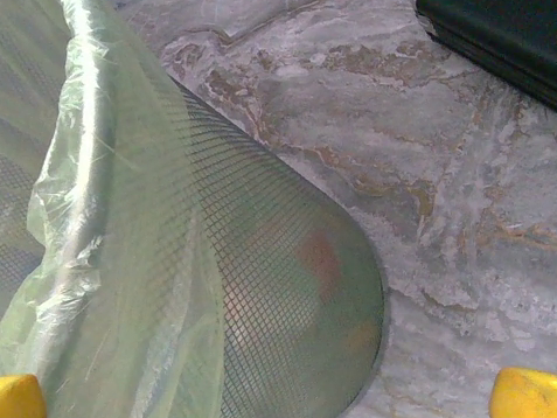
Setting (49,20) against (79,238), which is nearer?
(79,238)

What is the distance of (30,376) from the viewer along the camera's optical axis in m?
0.087

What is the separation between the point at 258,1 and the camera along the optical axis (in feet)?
1.722

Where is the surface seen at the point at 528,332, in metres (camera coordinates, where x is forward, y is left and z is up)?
(0.296, -0.162, -0.080)

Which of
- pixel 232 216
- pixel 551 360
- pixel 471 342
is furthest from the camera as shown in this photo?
pixel 471 342

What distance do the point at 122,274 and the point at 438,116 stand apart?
0.320 m

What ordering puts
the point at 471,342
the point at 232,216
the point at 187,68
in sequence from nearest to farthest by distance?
the point at 232,216, the point at 471,342, the point at 187,68

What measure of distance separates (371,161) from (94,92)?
299 mm

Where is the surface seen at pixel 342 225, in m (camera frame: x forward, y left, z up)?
(0.313, -0.044, -0.012)

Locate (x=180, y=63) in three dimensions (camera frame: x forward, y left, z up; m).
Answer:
(0.574, 0.124, 0.183)

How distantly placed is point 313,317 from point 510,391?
15.6cm

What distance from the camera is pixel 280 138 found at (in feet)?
1.484

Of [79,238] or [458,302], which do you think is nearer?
[79,238]

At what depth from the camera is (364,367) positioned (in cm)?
31.9

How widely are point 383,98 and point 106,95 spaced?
31.7 centimetres

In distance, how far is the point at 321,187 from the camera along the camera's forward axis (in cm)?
41.0

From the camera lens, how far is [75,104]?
12.0 cm

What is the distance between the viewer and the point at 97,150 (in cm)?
11.5

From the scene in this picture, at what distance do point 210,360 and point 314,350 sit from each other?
10.4 centimetres

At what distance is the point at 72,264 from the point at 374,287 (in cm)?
26.3

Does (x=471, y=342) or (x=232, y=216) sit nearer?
(x=232, y=216)

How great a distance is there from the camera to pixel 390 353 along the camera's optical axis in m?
0.340

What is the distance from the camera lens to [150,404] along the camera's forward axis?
120mm
